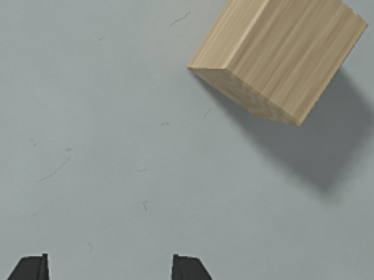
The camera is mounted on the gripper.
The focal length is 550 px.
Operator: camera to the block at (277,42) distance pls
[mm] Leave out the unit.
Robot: 171
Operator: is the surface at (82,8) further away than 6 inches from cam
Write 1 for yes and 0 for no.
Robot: 1
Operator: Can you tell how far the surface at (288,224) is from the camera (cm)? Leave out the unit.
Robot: 22.1
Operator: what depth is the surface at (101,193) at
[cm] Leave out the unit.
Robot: 19.4
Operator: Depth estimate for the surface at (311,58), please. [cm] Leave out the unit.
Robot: 17.5
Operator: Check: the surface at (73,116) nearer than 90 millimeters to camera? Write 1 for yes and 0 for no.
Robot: 0
